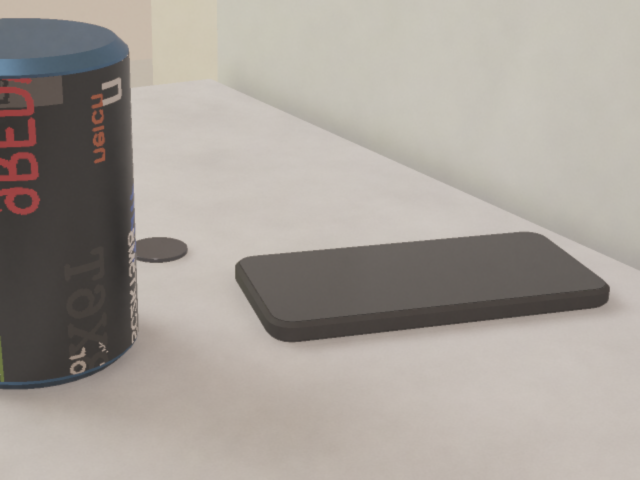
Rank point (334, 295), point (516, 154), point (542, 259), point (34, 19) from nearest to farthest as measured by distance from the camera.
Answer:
point (34, 19)
point (334, 295)
point (542, 259)
point (516, 154)

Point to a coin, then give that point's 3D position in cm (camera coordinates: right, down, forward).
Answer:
(160, 249), at (-6.8, 0.4, 48.3)

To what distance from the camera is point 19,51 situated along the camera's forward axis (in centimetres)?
34.1

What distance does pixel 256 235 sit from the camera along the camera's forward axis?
0.507 m

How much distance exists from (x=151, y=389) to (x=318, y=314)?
7.1 centimetres

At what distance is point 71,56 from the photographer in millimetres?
339

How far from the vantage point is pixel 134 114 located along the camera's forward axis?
0.691m

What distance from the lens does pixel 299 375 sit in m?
0.385

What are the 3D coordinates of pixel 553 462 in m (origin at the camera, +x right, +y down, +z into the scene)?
(0.070, 0.067, 0.339)

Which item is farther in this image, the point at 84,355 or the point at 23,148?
the point at 84,355

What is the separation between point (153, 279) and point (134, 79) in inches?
168.67

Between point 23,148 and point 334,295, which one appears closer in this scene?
point 23,148

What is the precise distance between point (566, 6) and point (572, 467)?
24.5 cm

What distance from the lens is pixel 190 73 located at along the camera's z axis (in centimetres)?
192.3

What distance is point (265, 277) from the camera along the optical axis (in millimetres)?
442

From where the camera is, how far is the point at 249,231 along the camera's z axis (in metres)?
0.511

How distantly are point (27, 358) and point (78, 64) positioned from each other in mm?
96

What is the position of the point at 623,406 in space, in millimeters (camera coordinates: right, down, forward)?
(100, 55, 372)
